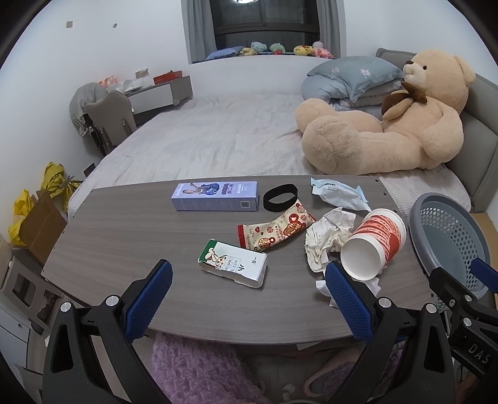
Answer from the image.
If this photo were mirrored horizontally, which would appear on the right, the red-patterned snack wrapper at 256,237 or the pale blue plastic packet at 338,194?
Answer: the red-patterned snack wrapper
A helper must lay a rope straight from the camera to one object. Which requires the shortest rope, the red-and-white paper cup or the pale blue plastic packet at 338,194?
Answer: the red-and-white paper cup
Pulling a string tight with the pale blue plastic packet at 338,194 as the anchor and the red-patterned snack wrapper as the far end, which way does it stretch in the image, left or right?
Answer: left
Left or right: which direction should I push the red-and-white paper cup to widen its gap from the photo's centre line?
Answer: right
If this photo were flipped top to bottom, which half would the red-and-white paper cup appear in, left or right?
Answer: right
